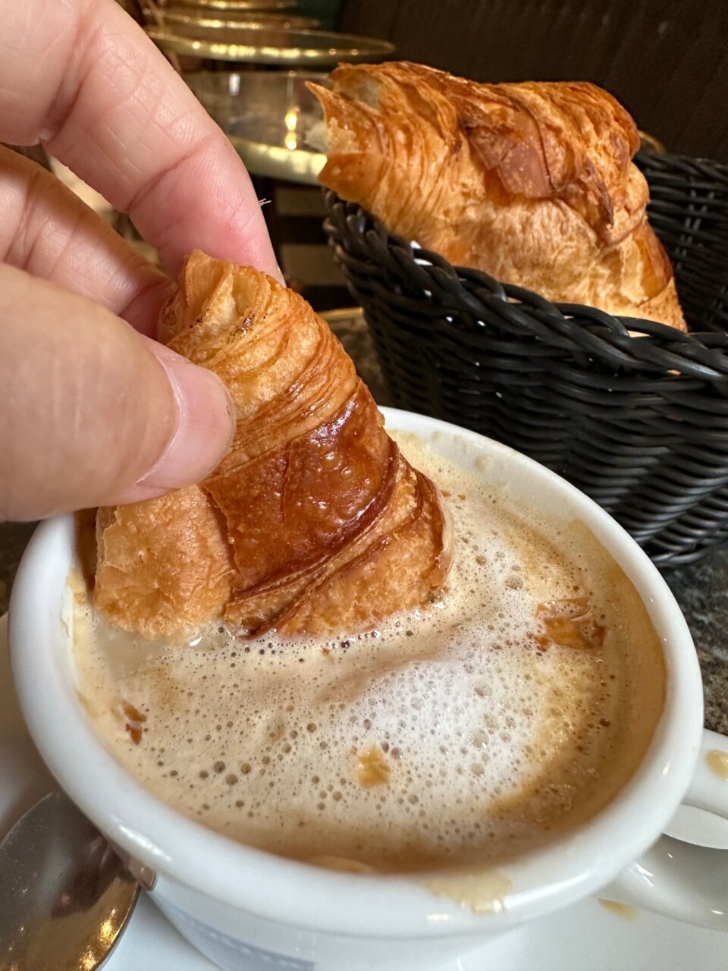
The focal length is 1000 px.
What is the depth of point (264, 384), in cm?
20.1
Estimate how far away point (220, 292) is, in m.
0.20
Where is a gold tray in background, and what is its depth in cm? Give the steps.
Pixel: (270, 45)
Endpoints: (148, 33), (392, 52)
Size in pixels = √((392 - 148)² + (52 - 33)²) = 245 px
Real size ≈ 19.0 cm
Depth = focal length · real size / size in pixels = 1000 · 19.0 / 245 = 77.6 cm
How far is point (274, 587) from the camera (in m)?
0.21
